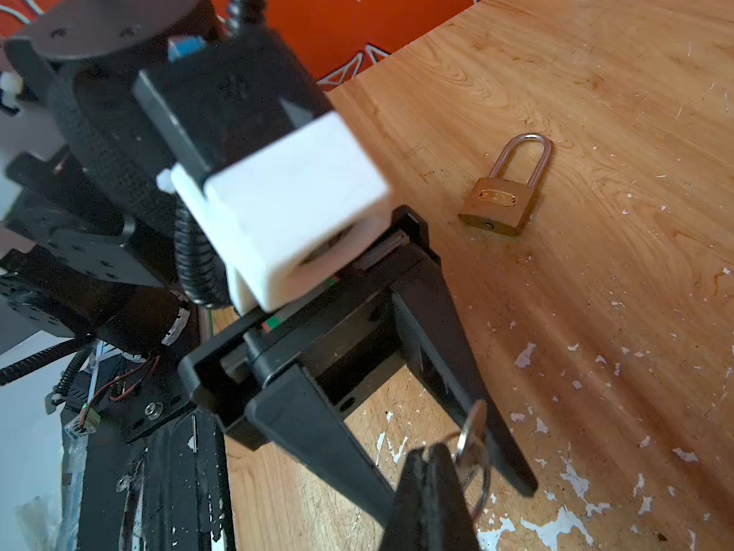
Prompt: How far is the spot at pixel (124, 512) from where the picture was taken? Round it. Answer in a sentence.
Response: From the lens, the spot at pixel (124, 512) is about 35 cm away.

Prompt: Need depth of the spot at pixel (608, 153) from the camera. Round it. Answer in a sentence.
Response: The spot at pixel (608, 153) is at a depth of 33 cm.

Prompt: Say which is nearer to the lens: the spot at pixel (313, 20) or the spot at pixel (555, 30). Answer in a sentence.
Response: From the camera's viewpoint, the closer of the spot at pixel (313, 20) and the spot at pixel (555, 30) is the spot at pixel (555, 30).

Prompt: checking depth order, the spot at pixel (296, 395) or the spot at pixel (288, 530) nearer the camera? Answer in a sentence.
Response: Of the spot at pixel (288, 530) and the spot at pixel (296, 395), the one nearer the lens is the spot at pixel (296, 395).

